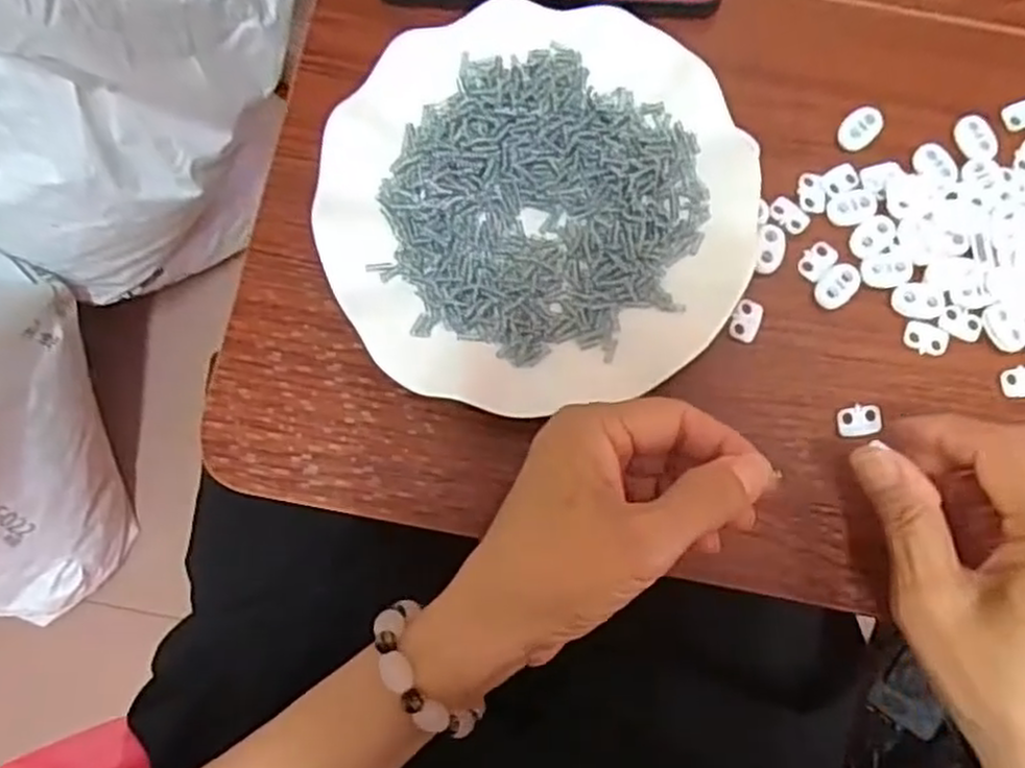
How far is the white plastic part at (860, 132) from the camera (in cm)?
36.7
